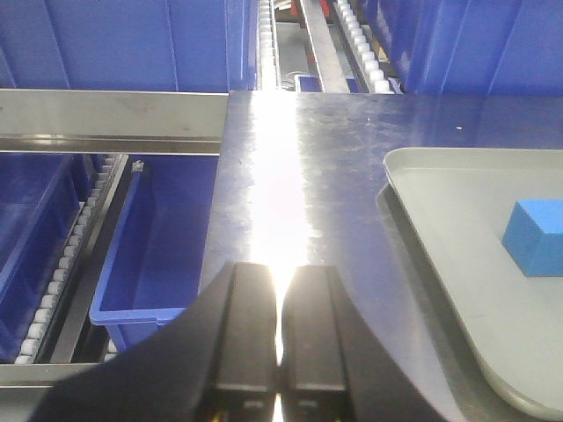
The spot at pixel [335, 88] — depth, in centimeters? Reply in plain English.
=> The range from the camera to the spot at pixel [335, 88] is 58.0 cm.
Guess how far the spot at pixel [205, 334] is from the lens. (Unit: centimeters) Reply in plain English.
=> Seen from the camera, the spot at pixel [205, 334] lies at a depth of 8.2 cm.
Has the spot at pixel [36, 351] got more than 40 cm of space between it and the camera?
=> Yep
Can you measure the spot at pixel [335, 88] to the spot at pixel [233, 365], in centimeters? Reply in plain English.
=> The 3D distance between the spot at pixel [335, 88] and the spot at pixel [233, 365] comes to 53.8 cm.
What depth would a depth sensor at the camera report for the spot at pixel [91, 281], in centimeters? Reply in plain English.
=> From the lens, the spot at pixel [91, 281] is about 101.1 cm away.
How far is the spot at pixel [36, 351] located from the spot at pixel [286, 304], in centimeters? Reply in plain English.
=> The Euclidean distance from the spot at pixel [36, 351] to the spot at pixel [286, 304] measures 95.5 cm.
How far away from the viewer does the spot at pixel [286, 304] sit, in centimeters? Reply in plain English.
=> In this image, the depth of the spot at pixel [286, 304] is roughly 9.8 cm.
